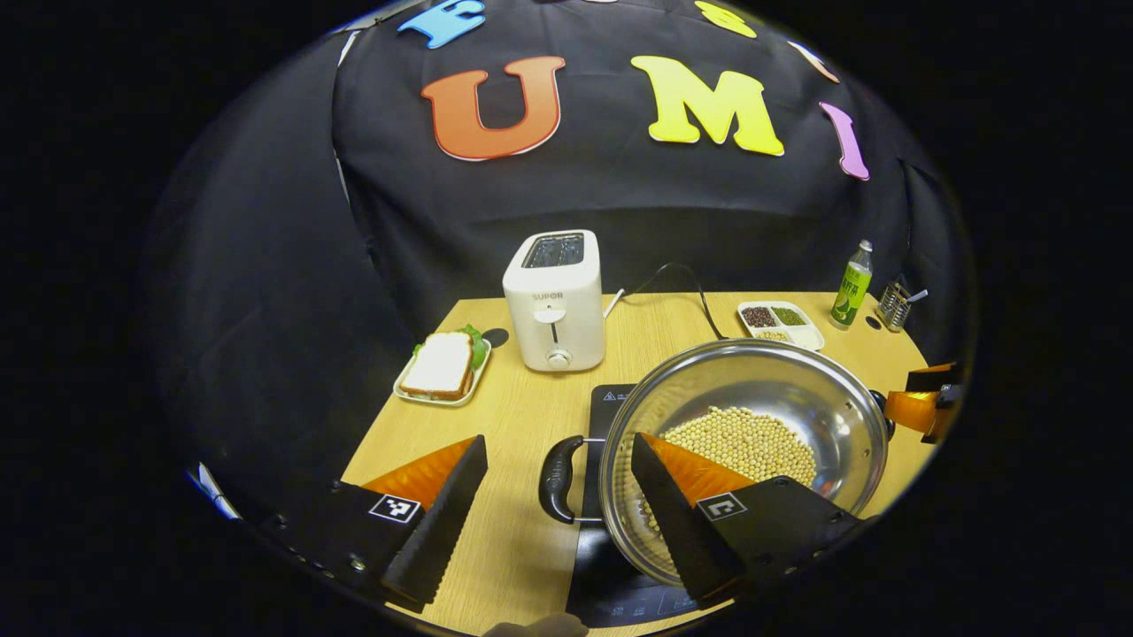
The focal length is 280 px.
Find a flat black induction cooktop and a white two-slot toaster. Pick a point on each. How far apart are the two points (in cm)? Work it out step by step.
Flat black induction cooktop: at (611, 402), depth ≈ 25.8 cm
White two-slot toaster: at (556, 302), depth ≈ 32.9 cm
Gap across the image ≈ 12.7 cm
Depth gap = 32.9 − 25.8 = 7.1 cm
Total distance = √(gap across the image² + depth gap²) = √(12.7² + 7.1²) = 14.5 cm
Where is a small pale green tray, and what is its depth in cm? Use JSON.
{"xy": [451, 403], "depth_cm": 35.2}
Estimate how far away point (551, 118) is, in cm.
41.3
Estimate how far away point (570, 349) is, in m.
0.367
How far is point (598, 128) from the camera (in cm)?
42.8
